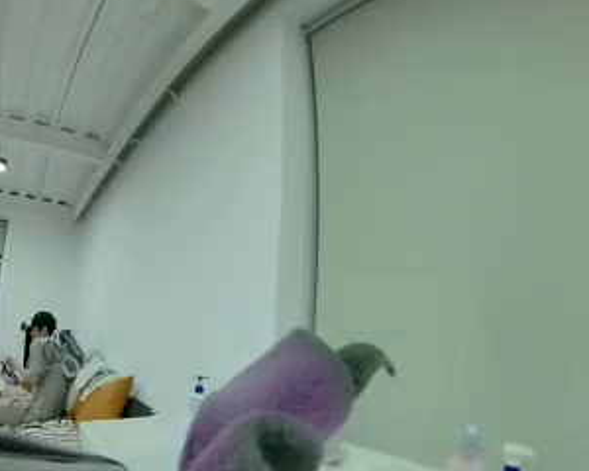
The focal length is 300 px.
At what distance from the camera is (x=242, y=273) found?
3.464ft

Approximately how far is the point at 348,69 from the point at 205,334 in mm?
1228

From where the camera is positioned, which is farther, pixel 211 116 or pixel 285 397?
pixel 211 116

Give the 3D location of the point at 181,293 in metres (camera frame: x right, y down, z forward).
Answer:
(-0.520, 0.254, 1.298)

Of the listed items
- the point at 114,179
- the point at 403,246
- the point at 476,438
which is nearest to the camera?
the point at 476,438

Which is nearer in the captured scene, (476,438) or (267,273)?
(476,438)

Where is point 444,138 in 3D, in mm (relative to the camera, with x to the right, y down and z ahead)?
(447, -302, 914)

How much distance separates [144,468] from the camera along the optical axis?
44.1cm

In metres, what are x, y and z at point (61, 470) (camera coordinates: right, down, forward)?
(-0.077, 0.075, 0.058)

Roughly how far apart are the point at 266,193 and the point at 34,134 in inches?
99.79

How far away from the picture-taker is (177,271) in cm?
137.2

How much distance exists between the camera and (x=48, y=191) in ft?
10.938

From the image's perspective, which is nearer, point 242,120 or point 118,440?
point 118,440

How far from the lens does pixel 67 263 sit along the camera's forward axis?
3417 mm

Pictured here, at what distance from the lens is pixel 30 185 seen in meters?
3.086

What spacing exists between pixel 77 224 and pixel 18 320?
1639mm

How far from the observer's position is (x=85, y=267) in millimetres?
2885

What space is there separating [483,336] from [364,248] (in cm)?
43.1

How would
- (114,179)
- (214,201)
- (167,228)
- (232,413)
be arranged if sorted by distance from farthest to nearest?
1. (114,179)
2. (167,228)
3. (214,201)
4. (232,413)

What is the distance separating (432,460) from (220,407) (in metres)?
0.834

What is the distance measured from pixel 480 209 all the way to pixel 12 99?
3107mm

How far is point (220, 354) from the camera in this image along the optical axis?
0.997 m

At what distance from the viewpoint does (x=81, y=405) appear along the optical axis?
132.5 cm
